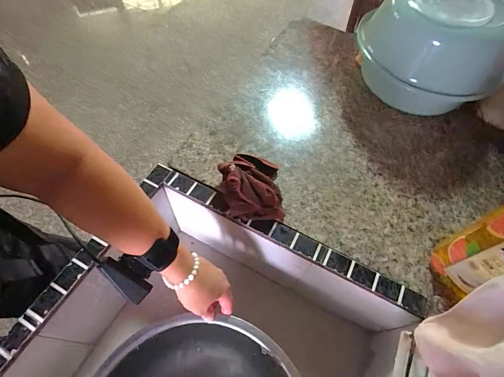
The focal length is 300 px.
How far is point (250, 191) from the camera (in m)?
0.489
